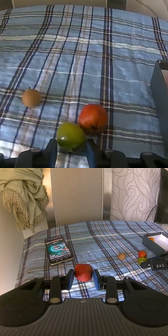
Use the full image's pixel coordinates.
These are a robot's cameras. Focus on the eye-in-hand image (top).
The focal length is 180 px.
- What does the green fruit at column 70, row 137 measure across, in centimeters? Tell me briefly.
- Edge to edge, the green fruit at column 70, row 137 spans 2.9 cm.
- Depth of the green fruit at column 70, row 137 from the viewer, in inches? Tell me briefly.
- The green fruit at column 70, row 137 appears at a camera distance of 6.6 in.
